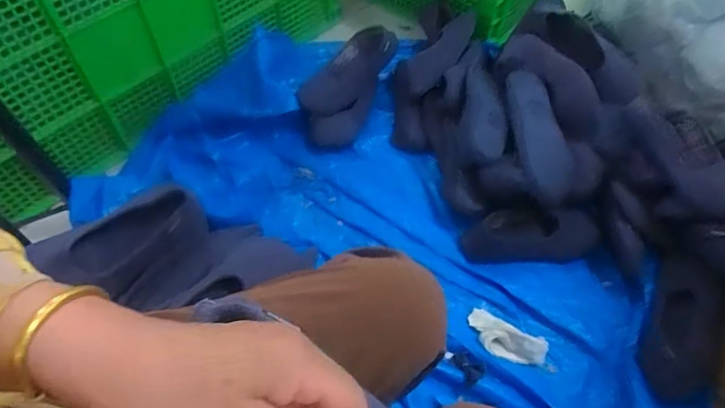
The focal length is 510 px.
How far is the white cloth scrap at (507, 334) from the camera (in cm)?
83.8
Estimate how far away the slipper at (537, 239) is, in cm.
93.2
